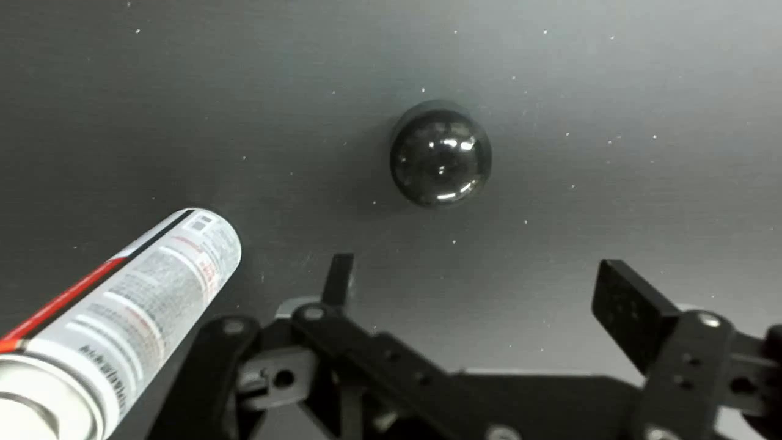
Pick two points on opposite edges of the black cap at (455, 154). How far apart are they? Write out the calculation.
Actual size ~ 5.1 cm
Endpoints: (390, 154), (491, 154)
Size in pixels = 491 - 390 = 101 px
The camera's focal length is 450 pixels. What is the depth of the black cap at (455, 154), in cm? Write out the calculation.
Distance = focal length * actual size / size in pixels = 450 * 5.1 / 101 = 22.7 cm
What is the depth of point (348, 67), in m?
0.25
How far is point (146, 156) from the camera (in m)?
0.27
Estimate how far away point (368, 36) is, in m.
0.24
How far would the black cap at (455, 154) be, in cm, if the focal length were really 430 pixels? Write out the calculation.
Distance = focal length * actual size / size in pixels = 430 * 5.1 / 101 = 21.7 cm
